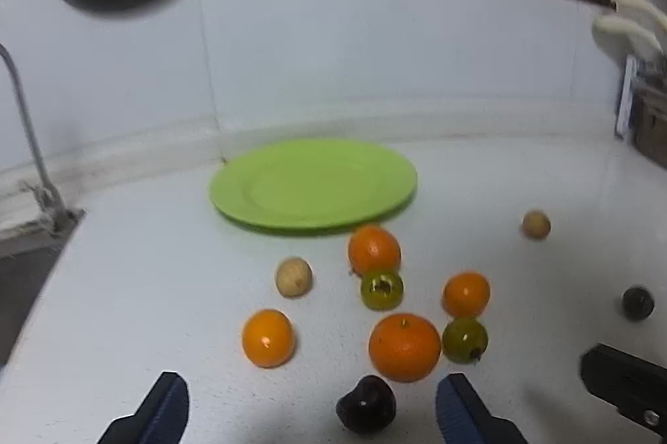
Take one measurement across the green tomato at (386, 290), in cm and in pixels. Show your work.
Physical span ≈ 2.9 cm
Edge pixels: (360, 290), (403, 290)
Span in the image = 403 − 360 = 43 px
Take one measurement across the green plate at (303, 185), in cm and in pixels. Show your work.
Physical span ≈ 21.4 cm
Edge pixels: (211, 184), (416, 184)
Span in the image = 416 − 211 = 205 px
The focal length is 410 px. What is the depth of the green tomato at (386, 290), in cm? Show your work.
Depth = focal length × physical span ÷ span in the image = 410 × 2.9 ÷ 43 = 27.7 cm
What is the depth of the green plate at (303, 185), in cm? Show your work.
Depth = focal length × physical span ÷ span in the image = 410 × 21.4 ÷ 205 = 42.8 cm
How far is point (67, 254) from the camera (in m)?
0.374
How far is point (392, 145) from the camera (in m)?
0.536
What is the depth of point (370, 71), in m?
0.498
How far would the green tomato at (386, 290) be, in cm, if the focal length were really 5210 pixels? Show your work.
Depth = focal length × physical span ÷ span in the image = 5210 × 2.9 ÷ 43 = 351.4 cm
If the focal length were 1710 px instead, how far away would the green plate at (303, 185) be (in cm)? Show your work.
Depth = focal length × physical span ÷ span in the image = 1710 × 21.4 ÷ 205 = 178.5 cm
